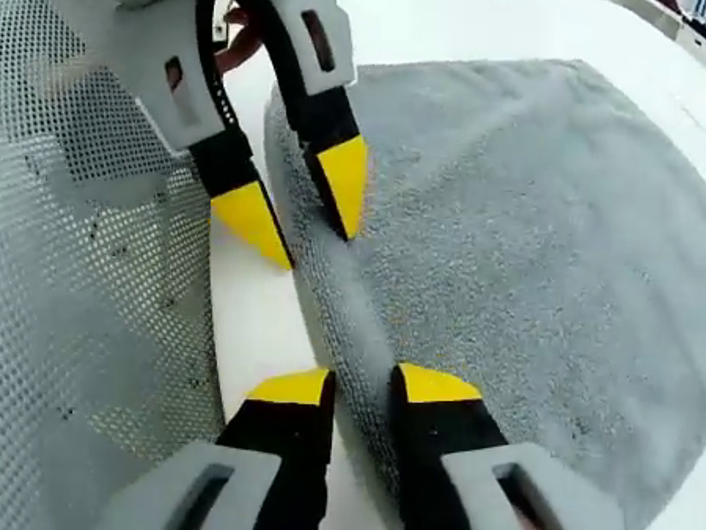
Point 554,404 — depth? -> ~114 mm.
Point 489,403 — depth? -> ~117 mm.
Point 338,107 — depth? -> ~123 mm.
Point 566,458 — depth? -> ~102 mm.
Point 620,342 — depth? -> ~123 mm.
